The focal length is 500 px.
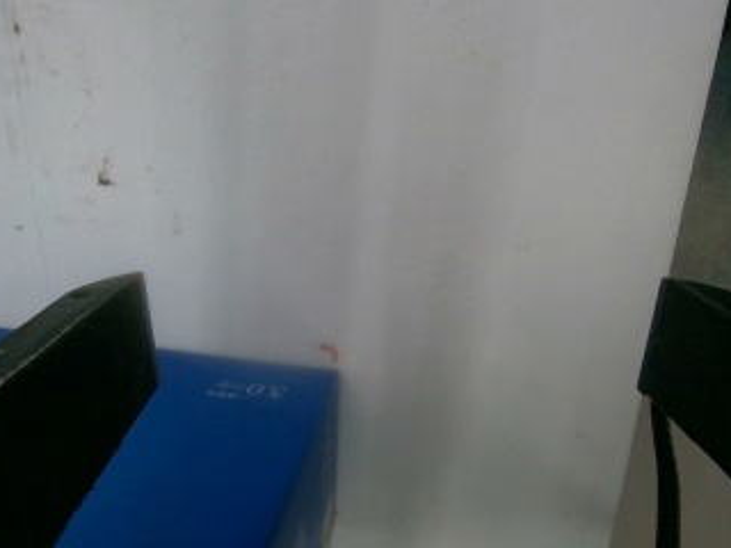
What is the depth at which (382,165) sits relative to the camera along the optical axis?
21.6cm

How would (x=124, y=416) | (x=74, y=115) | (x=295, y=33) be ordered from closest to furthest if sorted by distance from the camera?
1. (x=124, y=416)
2. (x=295, y=33)
3. (x=74, y=115)

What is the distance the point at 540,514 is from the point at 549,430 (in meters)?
0.049

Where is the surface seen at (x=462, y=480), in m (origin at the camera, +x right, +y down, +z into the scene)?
(0.049, 0.105, 0.253)

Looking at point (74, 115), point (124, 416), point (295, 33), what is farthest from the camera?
point (74, 115)

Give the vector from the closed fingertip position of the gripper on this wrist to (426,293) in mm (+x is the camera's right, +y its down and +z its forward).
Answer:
(22, 1, 115)

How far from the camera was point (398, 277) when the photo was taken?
229 mm

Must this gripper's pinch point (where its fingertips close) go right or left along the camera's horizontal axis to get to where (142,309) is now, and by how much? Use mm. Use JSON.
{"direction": "left", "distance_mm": 46}

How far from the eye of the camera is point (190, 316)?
0.248 m

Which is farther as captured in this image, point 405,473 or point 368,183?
point 405,473

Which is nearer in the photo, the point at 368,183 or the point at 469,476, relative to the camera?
the point at 368,183

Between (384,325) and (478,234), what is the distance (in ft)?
0.198

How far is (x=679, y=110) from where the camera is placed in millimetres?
196

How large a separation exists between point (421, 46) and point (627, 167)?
0.097m

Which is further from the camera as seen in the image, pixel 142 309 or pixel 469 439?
pixel 469 439

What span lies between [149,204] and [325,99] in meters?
0.099

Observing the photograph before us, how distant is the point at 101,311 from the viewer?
7.7cm

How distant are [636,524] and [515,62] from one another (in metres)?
0.252

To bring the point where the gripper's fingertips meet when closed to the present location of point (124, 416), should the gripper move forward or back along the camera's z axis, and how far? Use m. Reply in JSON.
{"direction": "back", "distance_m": 0.030}

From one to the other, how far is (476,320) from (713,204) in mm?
184

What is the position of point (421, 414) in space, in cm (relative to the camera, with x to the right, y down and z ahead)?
(2.7, 6.9, 24.6)

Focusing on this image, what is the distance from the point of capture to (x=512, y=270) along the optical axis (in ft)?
0.726

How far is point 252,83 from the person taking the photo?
21.4 cm

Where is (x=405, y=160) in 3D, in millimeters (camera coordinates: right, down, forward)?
(17, -49, 214)

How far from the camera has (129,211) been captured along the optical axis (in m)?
0.237

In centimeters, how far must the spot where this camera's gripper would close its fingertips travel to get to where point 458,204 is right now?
11.5

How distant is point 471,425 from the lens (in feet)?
0.800
